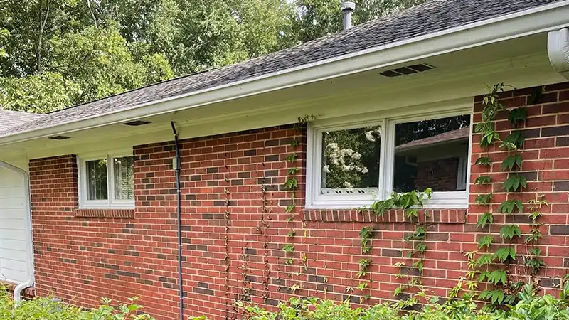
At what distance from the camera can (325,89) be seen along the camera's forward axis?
3.00 metres

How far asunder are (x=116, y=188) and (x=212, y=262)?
1924 millimetres

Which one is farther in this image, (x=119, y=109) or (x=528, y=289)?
(x=119, y=109)

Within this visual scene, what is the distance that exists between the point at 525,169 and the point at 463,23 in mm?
1007

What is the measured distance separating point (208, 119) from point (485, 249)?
267cm

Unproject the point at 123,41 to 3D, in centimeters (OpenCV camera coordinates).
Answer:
(-584, -430, 1489)

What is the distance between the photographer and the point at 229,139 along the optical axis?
4.03 metres

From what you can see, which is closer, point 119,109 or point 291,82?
point 291,82

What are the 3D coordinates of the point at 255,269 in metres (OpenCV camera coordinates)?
(-0.27, 1.02, 3.85)

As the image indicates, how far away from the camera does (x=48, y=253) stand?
597 cm

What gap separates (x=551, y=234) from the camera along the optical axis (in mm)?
2459

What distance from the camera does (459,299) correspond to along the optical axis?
9.02 ft

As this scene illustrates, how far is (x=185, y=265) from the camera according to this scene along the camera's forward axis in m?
4.38

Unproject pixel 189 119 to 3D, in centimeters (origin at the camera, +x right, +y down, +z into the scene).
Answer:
(-95, -40, 412)

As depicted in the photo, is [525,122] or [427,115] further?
[427,115]

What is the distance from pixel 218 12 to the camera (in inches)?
773

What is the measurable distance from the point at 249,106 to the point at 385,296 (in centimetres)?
188

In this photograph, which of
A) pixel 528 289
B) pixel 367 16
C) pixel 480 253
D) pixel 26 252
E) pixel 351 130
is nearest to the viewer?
pixel 528 289

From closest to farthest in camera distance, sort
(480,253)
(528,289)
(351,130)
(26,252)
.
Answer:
(528,289), (480,253), (351,130), (26,252)

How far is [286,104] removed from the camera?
3.48 metres

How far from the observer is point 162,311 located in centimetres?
458

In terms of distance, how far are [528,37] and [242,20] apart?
21310 mm

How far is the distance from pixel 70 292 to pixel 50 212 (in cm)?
118
